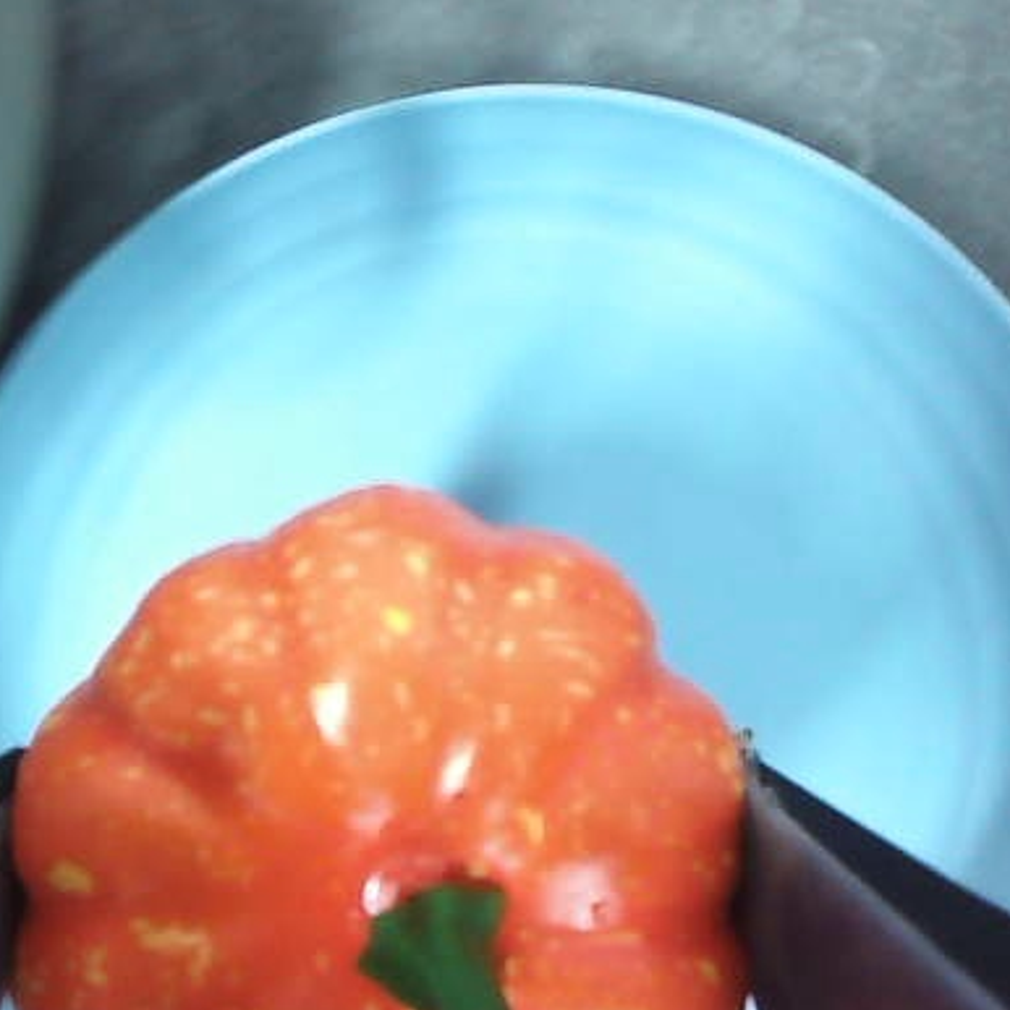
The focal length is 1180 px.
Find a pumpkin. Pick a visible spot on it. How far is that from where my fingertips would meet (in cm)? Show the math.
Where the fingertips would meet: pixel (378, 781), depth ≈ 13.4 cm
Pumpkin: pixel (380, 830), depth ≈ 10.4 cm
Ahead = object depth − fingertip depth = 10.4 − 13.4 = -3.0 cm
Right of the fingertips ≈ 0.0 cm
Down from the fingertips ≈ -0.2 cm
Straight-line distance = √(ahead² + right² + down²) = √((-3.0)² + 0.0² + (-0.2)²) = 3.0 cm
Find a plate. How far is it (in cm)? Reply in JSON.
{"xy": [778, 401], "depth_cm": 21.2}
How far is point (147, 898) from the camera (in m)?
0.104
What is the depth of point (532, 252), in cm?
21.6
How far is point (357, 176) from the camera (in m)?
0.207
